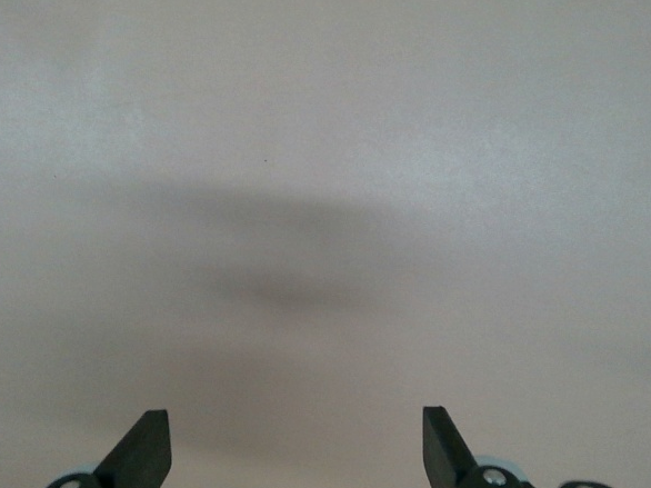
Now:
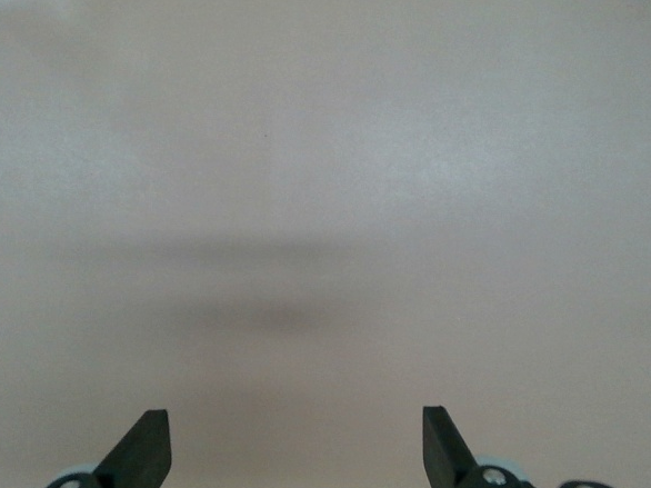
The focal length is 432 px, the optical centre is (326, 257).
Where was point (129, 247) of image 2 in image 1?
[87, 267]
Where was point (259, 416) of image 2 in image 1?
[214, 483]
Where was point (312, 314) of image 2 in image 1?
[291, 379]
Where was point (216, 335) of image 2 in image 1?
[175, 384]
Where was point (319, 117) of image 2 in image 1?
[330, 147]
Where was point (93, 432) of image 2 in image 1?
[25, 468]
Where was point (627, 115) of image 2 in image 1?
out of view
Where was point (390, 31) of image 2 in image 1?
[434, 52]
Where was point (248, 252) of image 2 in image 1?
[224, 296]
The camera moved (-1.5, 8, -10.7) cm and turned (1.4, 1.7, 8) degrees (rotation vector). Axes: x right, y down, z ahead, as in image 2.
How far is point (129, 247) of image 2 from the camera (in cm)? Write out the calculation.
Same point in image 1: (87, 267)
Lens distortion: small
Corrected for the turn = (87, 267) rotated by (-1.4, -1.7, -8) degrees = (74, 313)
Disparity in y = 313 - 247 = 66 px
Pixels from centre = 313 - 257 = 56 px
Depth = (focal length * move down - pixels from centre * move ahead) / disparity = (432 * 8 - 56 * (-10.7)) / 66 = (3456 - (-599.2)) / 66 = 4055.2 / 66 = 61.4 cm
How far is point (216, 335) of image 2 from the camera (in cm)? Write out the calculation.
Same point in image 1: (175, 384)
Lens distortion: small
Corrected for the turn = (175, 384) rotated by (-1.4, -1.7, -8) degrees = (180, 418)
Disparity in y = 418 - 335 = 83 px
Pixels from centre = 418 - 257 = 161 px
Depth = (focal length * move down - pixels from centre * move ahead) / disparity = (432 * 8 - 161 * (-10.7)) / 83 = (3456 - (-1722.7)) / 83 = 5178.7 / 83 = 62.4 cm
